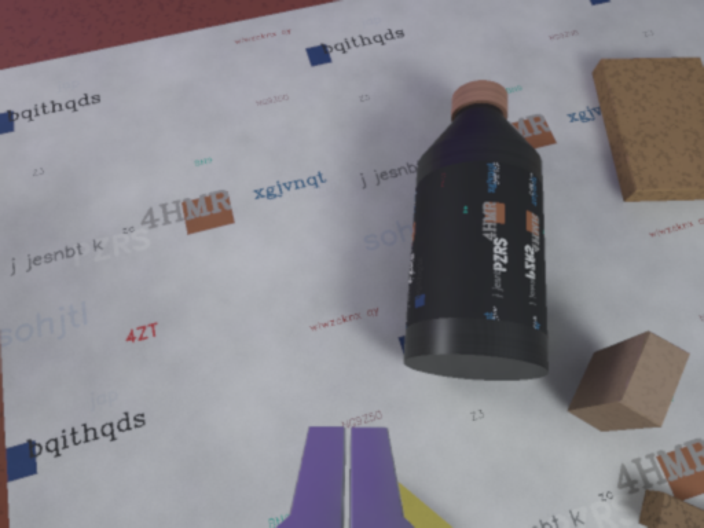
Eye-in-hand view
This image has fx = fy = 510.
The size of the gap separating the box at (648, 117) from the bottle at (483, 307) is 6.2 cm.
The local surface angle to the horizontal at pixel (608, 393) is 90 deg.
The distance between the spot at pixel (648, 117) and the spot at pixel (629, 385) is 17.4 cm.
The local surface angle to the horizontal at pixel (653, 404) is 0 deg.
